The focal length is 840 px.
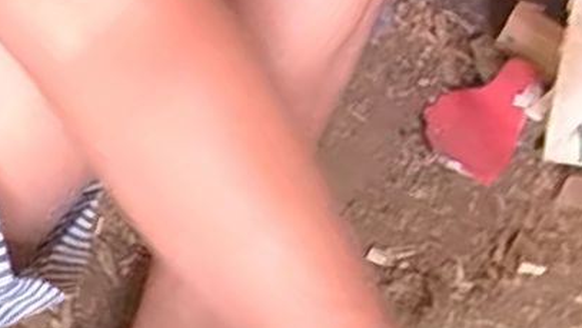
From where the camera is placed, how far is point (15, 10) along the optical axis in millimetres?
266

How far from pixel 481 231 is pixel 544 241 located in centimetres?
4.6

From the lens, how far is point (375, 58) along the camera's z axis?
26.54 inches

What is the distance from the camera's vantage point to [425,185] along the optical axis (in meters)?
0.640

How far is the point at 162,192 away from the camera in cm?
28.3

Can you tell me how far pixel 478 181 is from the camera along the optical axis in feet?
2.092

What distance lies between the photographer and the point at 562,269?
613 mm

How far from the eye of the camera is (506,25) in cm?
66.4

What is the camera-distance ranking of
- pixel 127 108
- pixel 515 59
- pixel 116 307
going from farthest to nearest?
pixel 515 59 → pixel 116 307 → pixel 127 108

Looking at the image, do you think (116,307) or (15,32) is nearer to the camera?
(15,32)

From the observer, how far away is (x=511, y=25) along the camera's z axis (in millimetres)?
663

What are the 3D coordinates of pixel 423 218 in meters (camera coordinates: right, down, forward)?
(0.096, 0.040, 0.628)

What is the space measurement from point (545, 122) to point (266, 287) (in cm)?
40.1

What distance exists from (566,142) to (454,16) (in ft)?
0.428

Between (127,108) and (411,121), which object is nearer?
(127,108)

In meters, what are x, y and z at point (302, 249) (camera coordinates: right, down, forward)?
(0.004, 0.029, 0.283)

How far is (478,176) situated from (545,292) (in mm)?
95

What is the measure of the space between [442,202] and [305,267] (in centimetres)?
36.6

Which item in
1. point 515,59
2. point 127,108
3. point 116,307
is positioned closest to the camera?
point 127,108

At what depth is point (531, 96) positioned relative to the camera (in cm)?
64.3

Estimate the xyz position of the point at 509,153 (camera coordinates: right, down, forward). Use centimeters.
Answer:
(15.8, -0.7, 63.8)

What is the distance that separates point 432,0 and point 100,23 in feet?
1.519

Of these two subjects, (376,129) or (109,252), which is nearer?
(109,252)
